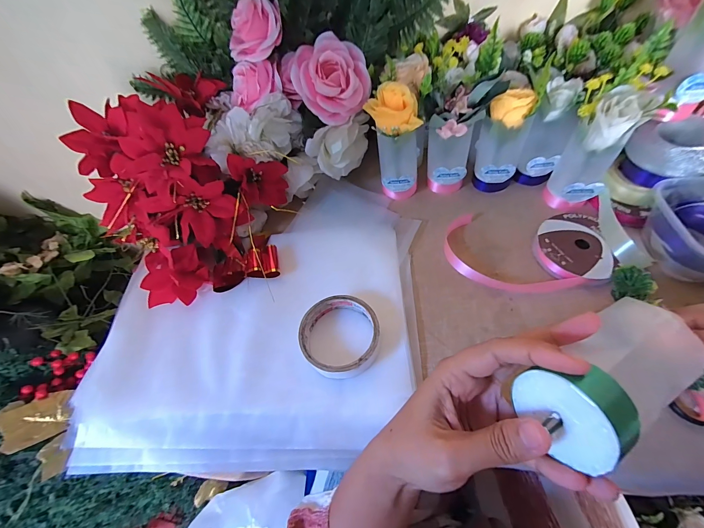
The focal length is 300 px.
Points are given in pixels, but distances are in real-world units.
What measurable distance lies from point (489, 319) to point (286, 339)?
23.1 cm

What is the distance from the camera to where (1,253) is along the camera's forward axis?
0.762 meters

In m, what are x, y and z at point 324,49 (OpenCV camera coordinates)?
(-0.032, -0.252, 0.356)

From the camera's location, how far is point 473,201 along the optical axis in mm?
442

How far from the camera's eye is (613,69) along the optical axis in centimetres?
32.2

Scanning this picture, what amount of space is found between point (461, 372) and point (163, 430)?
311mm

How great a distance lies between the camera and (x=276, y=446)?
290mm

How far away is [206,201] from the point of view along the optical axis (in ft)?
1.262

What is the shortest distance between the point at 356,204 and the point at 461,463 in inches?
14.00

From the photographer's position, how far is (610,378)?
14.8 centimetres

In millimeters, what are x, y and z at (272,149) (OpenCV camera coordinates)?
(-110, -158, 419)

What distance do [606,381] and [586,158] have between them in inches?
12.69

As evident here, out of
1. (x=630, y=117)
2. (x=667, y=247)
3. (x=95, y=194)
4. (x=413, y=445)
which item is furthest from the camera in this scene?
(x=95, y=194)

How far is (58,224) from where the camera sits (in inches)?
33.25

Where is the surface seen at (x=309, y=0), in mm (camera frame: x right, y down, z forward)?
(-49, -306, 352)

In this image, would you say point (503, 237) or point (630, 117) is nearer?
point (630, 117)

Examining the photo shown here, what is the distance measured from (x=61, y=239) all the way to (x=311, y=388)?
0.927 meters

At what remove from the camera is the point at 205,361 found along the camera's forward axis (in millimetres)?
345

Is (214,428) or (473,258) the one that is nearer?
(214,428)

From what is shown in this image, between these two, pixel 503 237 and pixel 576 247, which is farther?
pixel 503 237

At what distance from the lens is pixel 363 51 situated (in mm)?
369

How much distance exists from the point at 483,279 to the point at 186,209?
1.239 ft

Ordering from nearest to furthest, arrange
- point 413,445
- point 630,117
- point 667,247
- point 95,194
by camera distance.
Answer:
point 413,445, point 630,117, point 667,247, point 95,194
